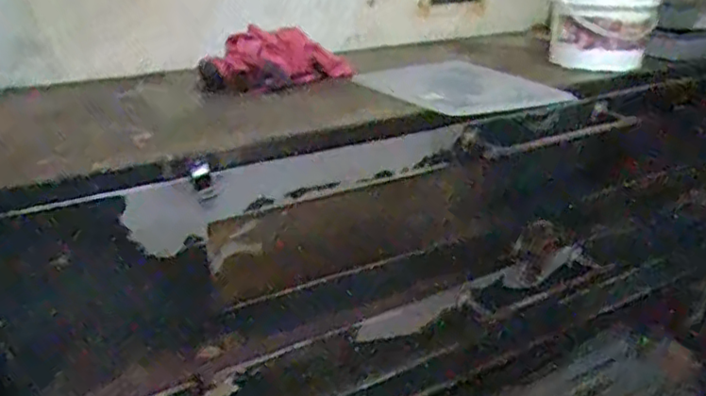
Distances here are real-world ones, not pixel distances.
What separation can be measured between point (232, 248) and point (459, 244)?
1.497ft

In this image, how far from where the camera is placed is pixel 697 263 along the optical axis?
69.65 inches

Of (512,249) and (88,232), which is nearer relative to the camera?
(88,232)

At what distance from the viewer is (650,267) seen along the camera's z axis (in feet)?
5.479

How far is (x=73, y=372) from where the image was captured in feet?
2.966

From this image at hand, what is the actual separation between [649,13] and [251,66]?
2.725ft

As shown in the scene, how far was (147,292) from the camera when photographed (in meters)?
0.907

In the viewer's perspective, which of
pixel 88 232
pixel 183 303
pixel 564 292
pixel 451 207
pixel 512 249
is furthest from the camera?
pixel 564 292

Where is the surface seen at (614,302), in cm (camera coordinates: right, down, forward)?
(70.0, 27.9, 169.9)

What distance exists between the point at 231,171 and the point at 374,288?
0.405 meters

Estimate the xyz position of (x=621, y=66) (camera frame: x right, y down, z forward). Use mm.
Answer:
(576, -282, 1362)

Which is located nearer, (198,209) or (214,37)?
(198,209)

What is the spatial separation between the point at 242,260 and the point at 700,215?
1296 millimetres

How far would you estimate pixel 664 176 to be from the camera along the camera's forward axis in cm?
155.3

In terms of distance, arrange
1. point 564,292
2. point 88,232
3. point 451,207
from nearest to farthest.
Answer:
point 88,232, point 451,207, point 564,292

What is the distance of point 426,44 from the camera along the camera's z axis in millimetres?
1658

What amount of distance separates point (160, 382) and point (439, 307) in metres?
0.560

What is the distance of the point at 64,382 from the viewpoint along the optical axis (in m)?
0.905

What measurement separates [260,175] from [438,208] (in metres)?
0.361

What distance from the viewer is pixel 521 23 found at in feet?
5.704

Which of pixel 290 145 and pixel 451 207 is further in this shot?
pixel 451 207

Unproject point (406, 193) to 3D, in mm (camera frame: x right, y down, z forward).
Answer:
(94, -8, 1125)

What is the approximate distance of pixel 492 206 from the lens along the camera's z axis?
1239 mm
